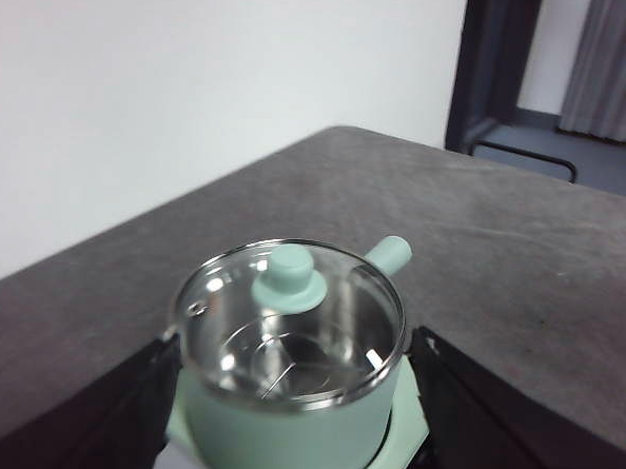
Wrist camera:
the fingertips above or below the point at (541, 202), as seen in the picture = Below
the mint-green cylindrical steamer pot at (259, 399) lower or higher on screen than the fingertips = Lower
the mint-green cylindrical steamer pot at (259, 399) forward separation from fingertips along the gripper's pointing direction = 11.2 cm
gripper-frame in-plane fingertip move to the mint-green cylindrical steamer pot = 2.2 cm left; 11.1 cm down
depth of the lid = 31.3 cm
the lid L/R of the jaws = Left
